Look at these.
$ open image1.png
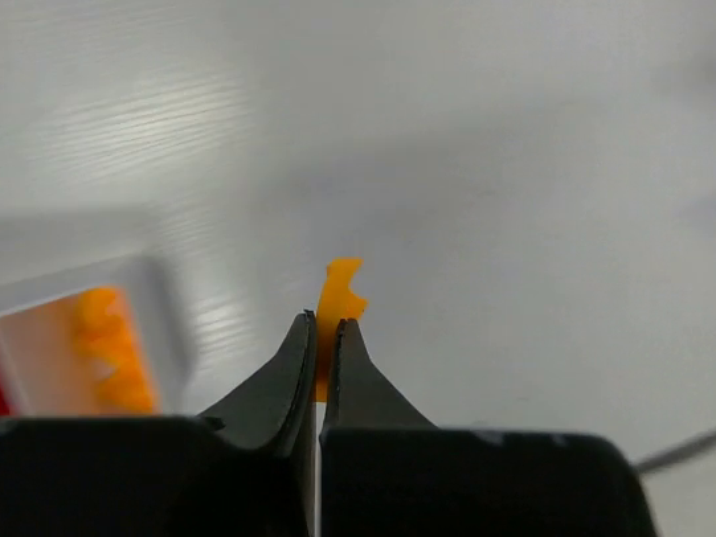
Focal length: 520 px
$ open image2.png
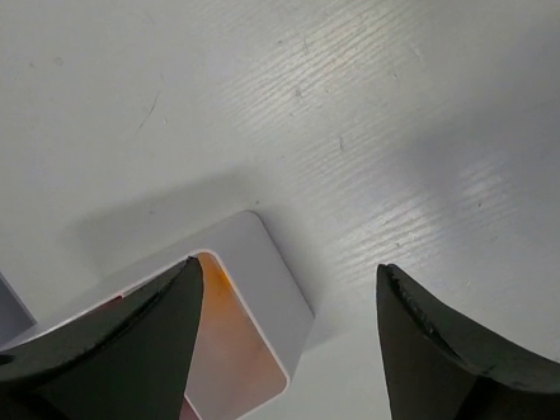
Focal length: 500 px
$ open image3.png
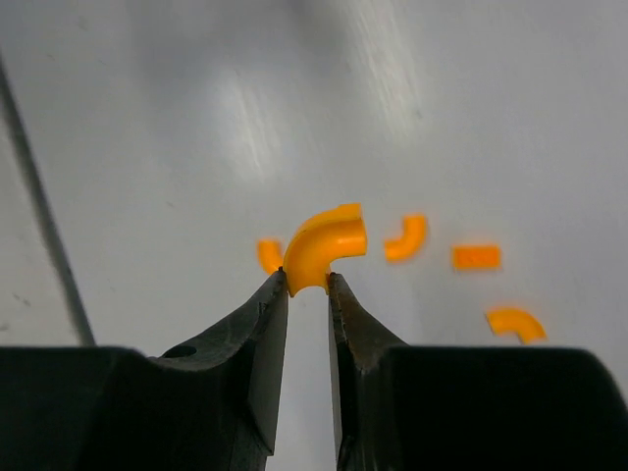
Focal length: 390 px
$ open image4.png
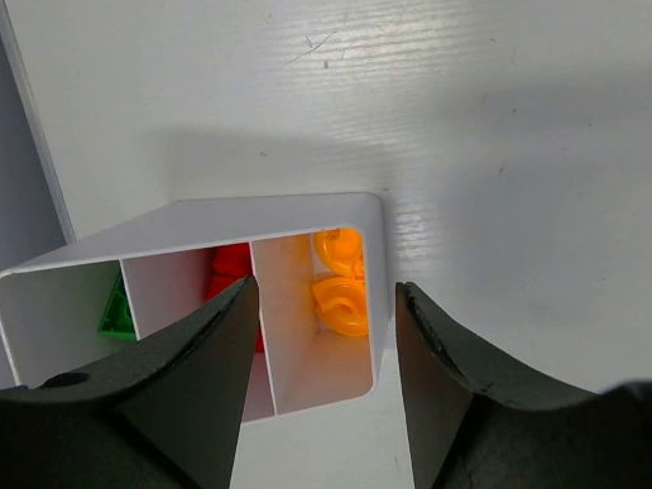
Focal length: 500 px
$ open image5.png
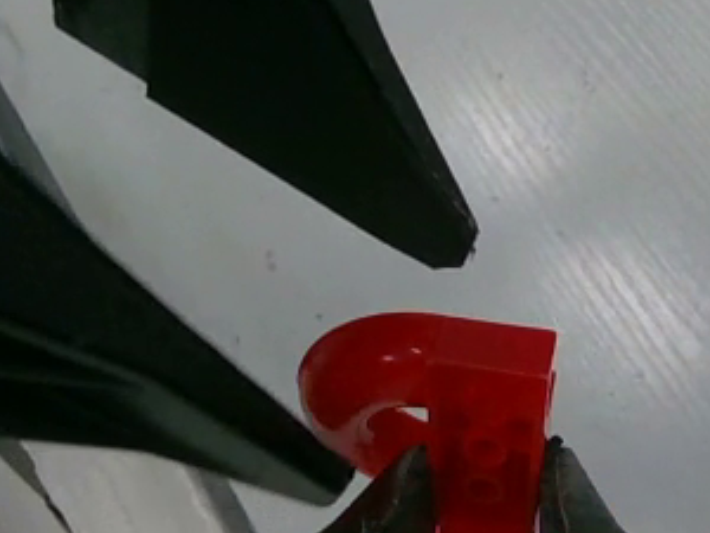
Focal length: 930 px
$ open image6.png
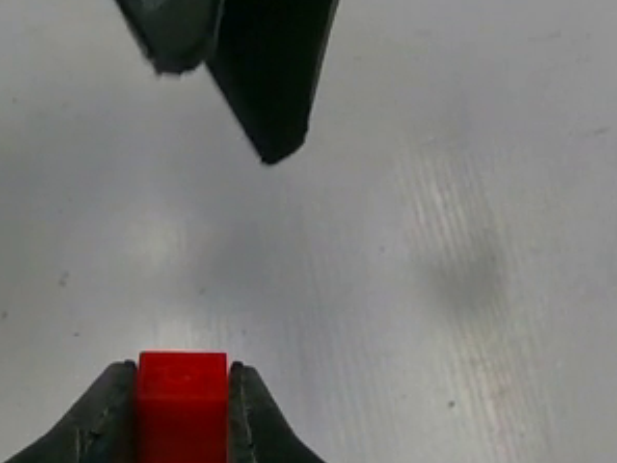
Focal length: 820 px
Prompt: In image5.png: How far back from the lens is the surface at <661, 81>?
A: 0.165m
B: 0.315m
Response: B: 0.315m

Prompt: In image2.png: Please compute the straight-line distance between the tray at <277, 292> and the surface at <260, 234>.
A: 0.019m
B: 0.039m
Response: B: 0.039m

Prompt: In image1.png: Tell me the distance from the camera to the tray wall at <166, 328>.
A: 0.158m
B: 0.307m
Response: B: 0.307m

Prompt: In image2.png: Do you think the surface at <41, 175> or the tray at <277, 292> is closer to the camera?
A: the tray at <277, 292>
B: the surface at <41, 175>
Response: A: the tray at <277, 292>

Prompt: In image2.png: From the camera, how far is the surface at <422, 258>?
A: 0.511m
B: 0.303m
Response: B: 0.303m

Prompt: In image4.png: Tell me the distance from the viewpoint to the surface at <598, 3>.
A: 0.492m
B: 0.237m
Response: B: 0.237m

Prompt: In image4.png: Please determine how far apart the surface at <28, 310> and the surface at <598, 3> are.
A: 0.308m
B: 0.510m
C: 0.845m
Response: A: 0.308m

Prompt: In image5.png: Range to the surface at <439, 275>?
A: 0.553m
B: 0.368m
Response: B: 0.368m

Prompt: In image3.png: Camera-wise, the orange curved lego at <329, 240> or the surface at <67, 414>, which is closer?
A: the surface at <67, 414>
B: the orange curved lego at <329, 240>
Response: A: the surface at <67, 414>

